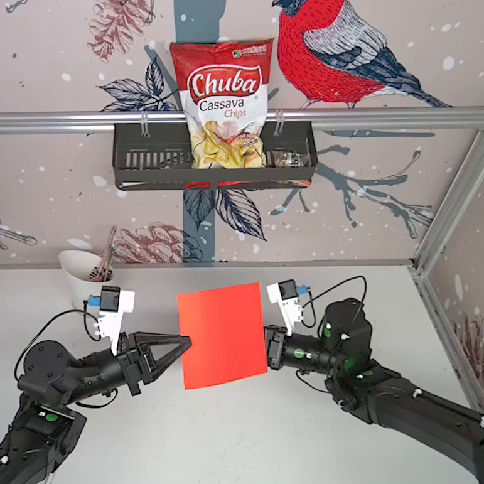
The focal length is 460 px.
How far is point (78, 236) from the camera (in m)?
1.216
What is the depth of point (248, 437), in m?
0.926
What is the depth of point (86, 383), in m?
0.629
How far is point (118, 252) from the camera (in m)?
1.257
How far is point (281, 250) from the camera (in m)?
1.253
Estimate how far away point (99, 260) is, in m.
1.104
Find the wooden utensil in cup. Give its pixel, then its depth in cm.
(99, 274), 110.9 cm
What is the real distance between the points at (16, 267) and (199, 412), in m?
0.670
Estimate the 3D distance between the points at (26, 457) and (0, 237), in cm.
81.2
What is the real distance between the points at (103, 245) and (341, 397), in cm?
65.9
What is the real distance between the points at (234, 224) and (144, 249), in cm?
25.4
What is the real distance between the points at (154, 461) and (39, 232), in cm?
66.8
